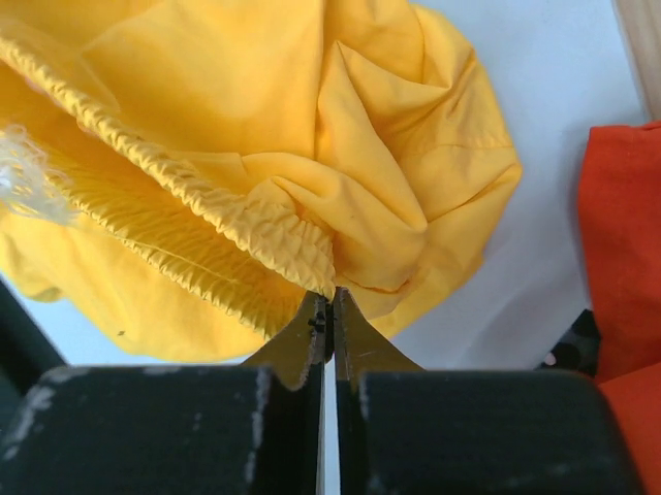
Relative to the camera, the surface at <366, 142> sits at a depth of 0.19 m.
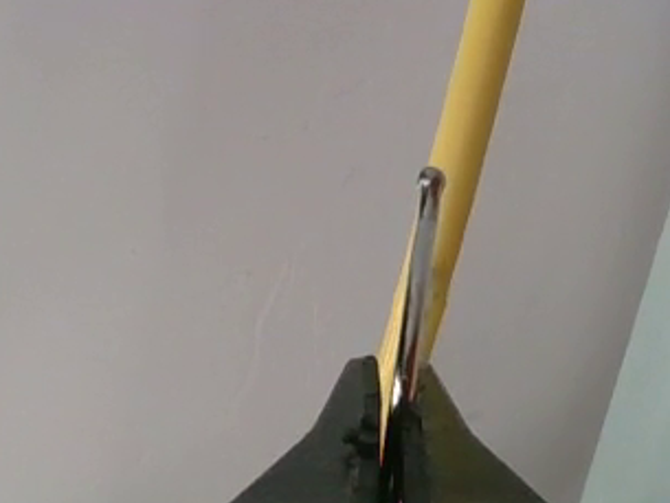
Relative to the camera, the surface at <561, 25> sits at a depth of 0.75 m.
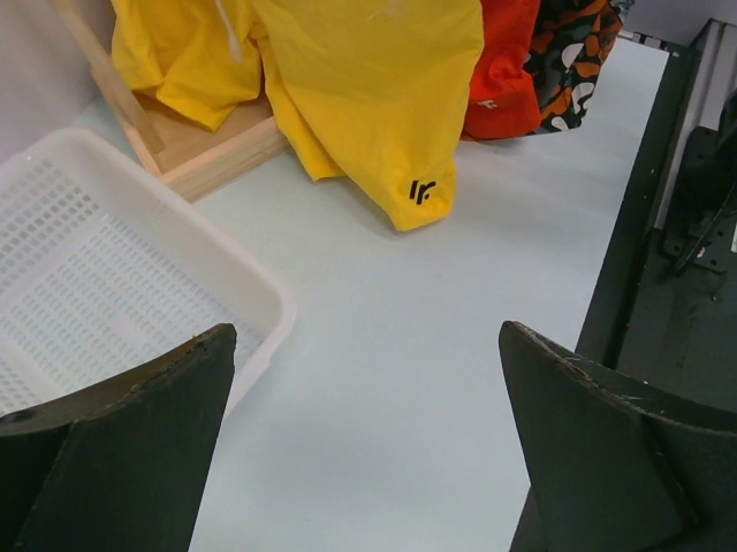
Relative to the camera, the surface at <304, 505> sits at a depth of 0.42 m.
